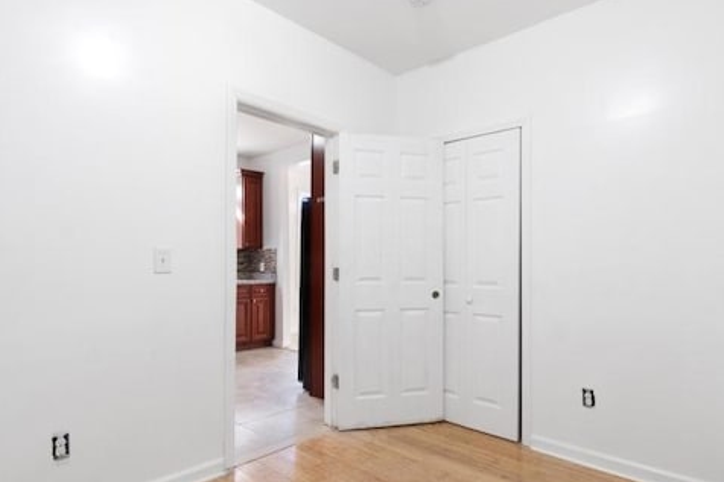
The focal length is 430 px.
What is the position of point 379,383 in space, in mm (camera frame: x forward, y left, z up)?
(3054, -133, -1055)

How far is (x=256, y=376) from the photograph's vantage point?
4.50 m

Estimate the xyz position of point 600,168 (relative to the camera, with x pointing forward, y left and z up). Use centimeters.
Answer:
(255, -144, 43)

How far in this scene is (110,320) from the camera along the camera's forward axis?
2041 millimetres

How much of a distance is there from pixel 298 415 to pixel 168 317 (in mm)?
1524

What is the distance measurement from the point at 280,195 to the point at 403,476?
4.70 meters

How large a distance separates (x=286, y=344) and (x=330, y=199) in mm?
3461

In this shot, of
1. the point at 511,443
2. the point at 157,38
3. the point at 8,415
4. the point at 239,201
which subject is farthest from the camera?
the point at 239,201

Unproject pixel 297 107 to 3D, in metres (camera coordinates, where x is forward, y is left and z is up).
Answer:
(2.91, 0.42, 0.88)

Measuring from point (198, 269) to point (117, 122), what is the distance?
81cm

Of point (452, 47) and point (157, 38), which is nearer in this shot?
point (157, 38)

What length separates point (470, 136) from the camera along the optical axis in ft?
10.4

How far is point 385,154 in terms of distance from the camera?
126 inches

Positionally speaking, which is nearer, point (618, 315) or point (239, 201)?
point (618, 315)

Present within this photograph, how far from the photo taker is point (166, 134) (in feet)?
7.54

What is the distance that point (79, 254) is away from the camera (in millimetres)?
1975

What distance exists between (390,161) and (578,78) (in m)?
1.32

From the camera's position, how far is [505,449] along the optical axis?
2667mm

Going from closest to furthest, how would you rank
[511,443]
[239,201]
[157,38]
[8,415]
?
[8,415]
[157,38]
[511,443]
[239,201]

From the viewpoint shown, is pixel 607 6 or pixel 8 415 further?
pixel 607 6

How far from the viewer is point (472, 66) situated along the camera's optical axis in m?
3.22

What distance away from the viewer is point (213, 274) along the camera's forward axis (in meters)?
2.42

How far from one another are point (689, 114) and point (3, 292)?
335 centimetres
